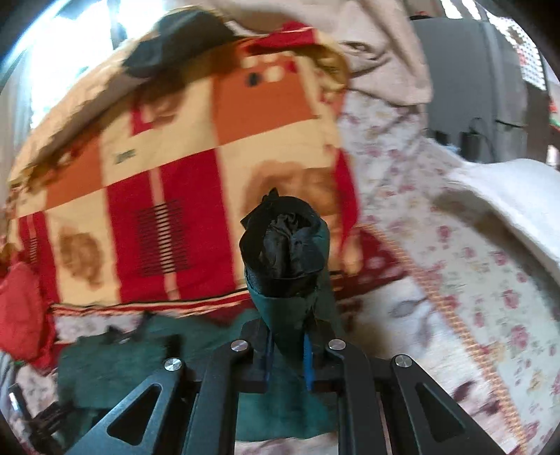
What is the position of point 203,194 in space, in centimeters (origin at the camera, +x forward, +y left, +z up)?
(35.7, 13.8, 9.6)

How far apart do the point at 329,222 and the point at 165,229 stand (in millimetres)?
298

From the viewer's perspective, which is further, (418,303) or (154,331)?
(154,331)

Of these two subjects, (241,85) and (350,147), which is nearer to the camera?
(241,85)

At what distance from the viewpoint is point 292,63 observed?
29.6 cm

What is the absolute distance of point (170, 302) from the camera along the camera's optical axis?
37.7 centimetres

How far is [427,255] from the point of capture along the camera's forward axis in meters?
0.255

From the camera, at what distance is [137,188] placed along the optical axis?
33.8 centimetres

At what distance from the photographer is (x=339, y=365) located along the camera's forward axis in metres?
0.069

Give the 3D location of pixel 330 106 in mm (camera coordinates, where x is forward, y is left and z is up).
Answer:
(346, -94, 275)

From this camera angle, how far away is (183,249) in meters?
0.368

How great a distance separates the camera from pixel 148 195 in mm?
346

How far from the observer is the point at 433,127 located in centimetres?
43.5

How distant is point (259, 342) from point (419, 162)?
0.510m

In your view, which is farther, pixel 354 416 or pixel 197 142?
pixel 197 142

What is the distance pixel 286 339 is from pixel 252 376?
0.093ft

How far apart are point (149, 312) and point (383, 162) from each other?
58.1 cm
